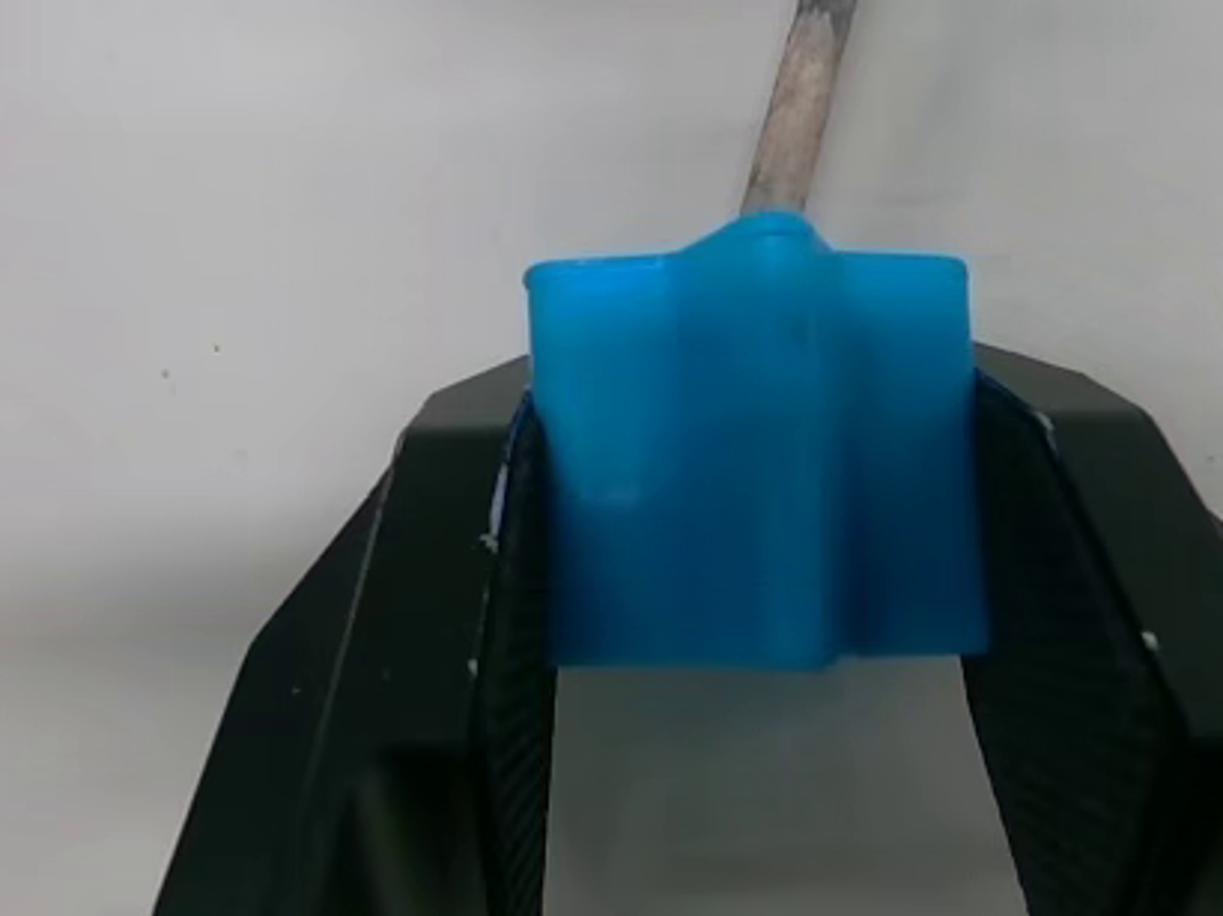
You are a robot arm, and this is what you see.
Camera distance of the blue block, in cm? Tell me briefly.

Maybe 7.8 centimetres.

Give me the width of the blue block, please. (in cm) Answer in a sentence.

It measures about 3.0 centimetres.

